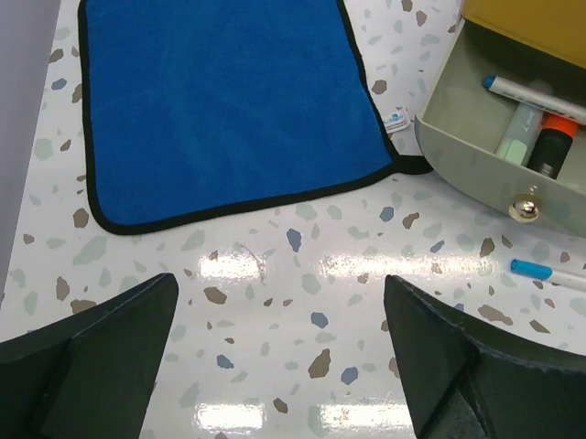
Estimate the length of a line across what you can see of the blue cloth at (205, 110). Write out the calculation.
Actual span ≈ 28.4 cm
Edge pixels: (84, 118), (370, 101)
Span in the image = √((370 − 84)² + (118 − 101)²) = 287 px
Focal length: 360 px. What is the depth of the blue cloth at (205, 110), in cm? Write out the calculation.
Depth = focal length × actual span / span in the image = 360 × 28.4 / 287 = 35.6 cm
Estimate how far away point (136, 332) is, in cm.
11.0
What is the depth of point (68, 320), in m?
0.093
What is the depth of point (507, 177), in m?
0.262
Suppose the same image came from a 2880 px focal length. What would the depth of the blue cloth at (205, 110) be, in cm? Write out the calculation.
Depth = focal length × actual span / span in the image = 2880 × 28.4 / 287 = 285.0 cm
